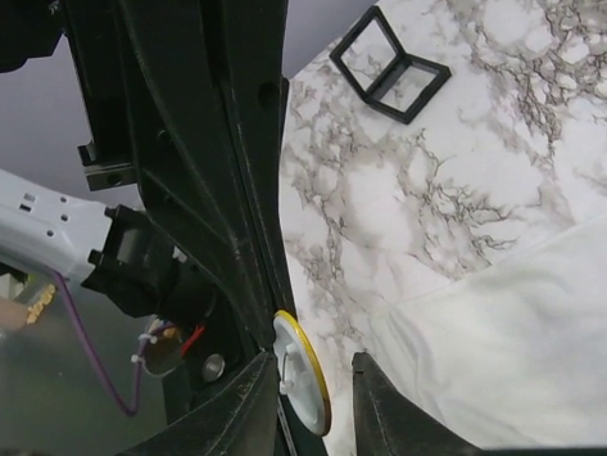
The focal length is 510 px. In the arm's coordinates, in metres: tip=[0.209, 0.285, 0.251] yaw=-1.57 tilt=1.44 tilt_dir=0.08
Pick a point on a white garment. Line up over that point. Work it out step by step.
White garment: pixel (601, 338)
Spot straight below the gripper: (316, 364)
Gap right in the picture: about 0.072 m
Gap up in the picture: about 0.086 m
Picture right, in the arm's axes = (cos(yaw), sin(yaw)) = (cos(-1.57), sin(-1.57)) = (0.001, -1.000)
Picture up, in the arm's axes = (-sin(yaw), cos(yaw)) = (1.000, 0.001)
Move = gap right * picture right + gap up * picture up = 0.072 * (0.001, -1.000) + 0.086 * (1.000, 0.001) = (0.086, -0.072) m
Goal = tip + move = (0.209, 0.285) + (0.086, -0.072) = (0.295, 0.213) m
Distance to move = sqrt(0.086^2 + (-0.072)^2) = 0.112 m
Lined up before the move (within 0.02 m)? 0.112 >= 0.02, so no
